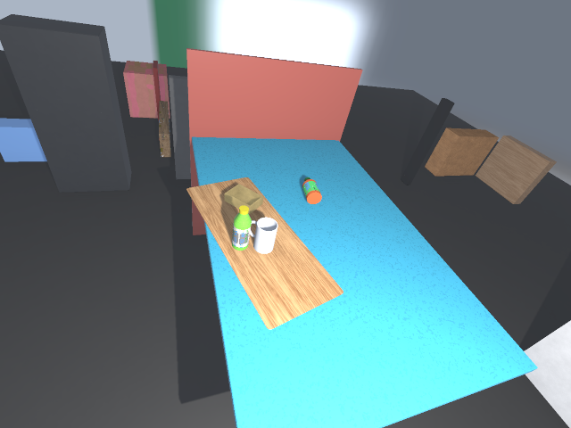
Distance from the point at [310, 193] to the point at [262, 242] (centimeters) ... 36.7
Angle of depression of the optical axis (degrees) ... 39
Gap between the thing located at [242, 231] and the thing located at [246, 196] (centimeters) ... 13.5
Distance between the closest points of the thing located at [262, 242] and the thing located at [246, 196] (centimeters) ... 12.4
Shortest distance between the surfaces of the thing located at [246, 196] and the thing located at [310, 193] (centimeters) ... 18.7
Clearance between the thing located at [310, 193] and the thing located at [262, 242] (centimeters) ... 28.9
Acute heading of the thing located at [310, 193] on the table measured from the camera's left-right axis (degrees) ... 81
